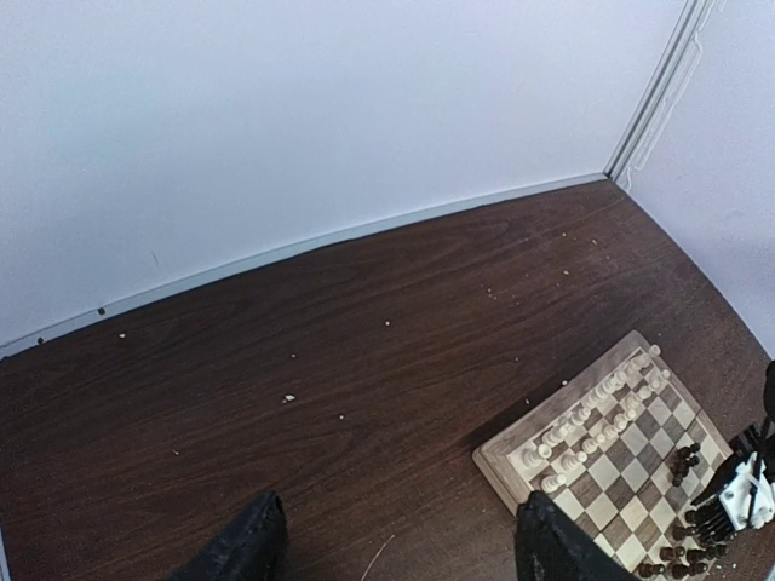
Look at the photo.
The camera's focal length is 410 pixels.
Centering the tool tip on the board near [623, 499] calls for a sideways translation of 0.226 m to the right.
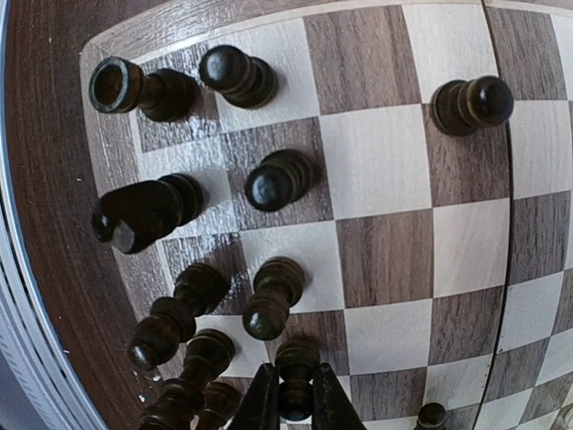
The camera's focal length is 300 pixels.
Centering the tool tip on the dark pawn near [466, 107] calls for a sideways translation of 0.037 m to the right.
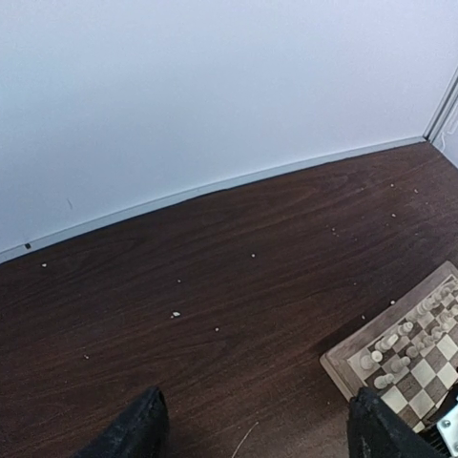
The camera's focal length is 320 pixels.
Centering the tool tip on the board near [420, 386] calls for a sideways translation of 0.205 m to the right.
